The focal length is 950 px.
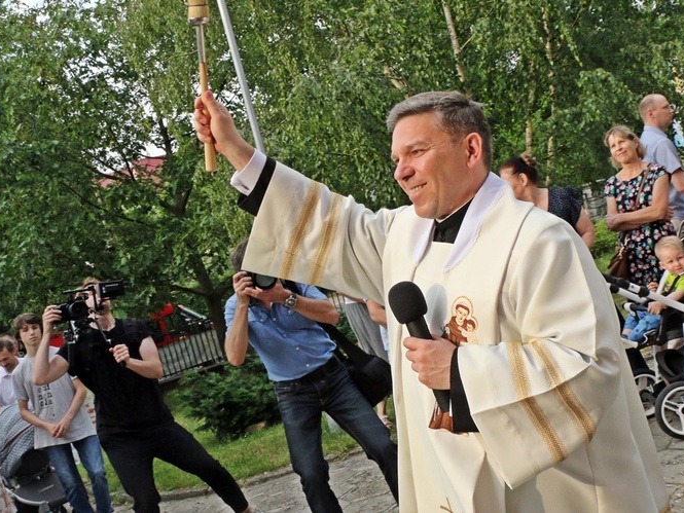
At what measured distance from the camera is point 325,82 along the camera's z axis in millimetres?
11678

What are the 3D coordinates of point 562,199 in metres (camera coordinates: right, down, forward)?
(1.46, -0.37, 6.34)

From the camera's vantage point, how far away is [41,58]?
15988mm

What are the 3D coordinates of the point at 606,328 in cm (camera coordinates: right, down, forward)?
(77, 21, 277)

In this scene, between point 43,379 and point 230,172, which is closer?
point 43,379

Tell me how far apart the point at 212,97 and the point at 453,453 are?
58.4 inches

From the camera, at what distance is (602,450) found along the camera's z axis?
2.91m

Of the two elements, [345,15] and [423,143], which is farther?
[345,15]

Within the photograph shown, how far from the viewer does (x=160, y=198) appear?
1750cm

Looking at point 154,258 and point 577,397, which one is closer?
point 577,397

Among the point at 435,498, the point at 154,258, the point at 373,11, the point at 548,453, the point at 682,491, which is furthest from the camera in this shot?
the point at 154,258

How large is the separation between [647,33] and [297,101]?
5286 mm

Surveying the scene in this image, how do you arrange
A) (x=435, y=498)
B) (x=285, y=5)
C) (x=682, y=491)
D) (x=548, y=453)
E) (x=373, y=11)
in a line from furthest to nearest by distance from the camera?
(x=285, y=5)
(x=373, y=11)
(x=682, y=491)
(x=435, y=498)
(x=548, y=453)

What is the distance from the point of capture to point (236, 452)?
9468 millimetres

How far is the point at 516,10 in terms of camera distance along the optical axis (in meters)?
11.9

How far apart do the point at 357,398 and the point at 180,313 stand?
1807cm

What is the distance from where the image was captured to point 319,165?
12021 mm

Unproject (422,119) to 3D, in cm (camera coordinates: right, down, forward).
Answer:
(26, -45, 313)

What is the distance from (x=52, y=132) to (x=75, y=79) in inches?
44.3

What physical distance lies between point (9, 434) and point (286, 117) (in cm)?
606

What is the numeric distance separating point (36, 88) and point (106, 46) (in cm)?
172

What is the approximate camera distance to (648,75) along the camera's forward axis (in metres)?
13.1

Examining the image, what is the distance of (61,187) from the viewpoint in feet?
53.3
